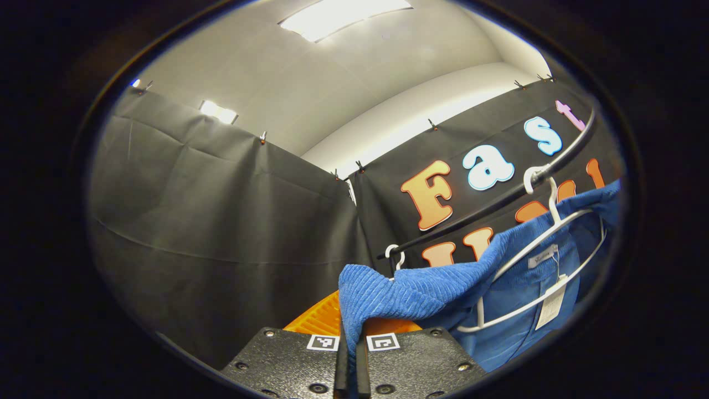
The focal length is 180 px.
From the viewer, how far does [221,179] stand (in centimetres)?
47.3

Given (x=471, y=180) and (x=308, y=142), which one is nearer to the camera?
(x=471, y=180)

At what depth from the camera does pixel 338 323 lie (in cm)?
8.4

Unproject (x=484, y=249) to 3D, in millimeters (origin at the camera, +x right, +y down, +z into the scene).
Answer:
(502, 206, 524)

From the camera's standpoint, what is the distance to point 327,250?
27.65 inches

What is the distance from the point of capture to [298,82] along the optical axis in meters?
1.403

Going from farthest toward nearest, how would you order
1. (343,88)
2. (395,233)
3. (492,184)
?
1. (343,88)
2. (395,233)
3. (492,184)

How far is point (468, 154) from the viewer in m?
0.680

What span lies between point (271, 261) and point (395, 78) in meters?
2.290

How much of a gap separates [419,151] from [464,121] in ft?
1.125

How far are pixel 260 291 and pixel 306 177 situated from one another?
24.94 inches

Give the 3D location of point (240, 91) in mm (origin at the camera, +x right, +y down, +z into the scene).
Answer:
(-1200, -1325, 1213)

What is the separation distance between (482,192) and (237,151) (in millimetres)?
1034

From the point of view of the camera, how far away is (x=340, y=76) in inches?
57.41

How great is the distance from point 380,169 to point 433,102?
3.917 feet

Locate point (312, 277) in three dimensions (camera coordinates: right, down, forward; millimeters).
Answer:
(-147, 306, 569)

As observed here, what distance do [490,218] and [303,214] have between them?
763 mm

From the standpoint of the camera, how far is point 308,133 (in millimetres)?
2130

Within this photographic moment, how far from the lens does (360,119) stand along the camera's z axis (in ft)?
6.537

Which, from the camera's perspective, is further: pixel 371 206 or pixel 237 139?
pixel 371 206

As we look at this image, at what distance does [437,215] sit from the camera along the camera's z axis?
2.310 ft

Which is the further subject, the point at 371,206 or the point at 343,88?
the point at 343,88

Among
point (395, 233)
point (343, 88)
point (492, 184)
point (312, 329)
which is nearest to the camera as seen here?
point (312, 329)
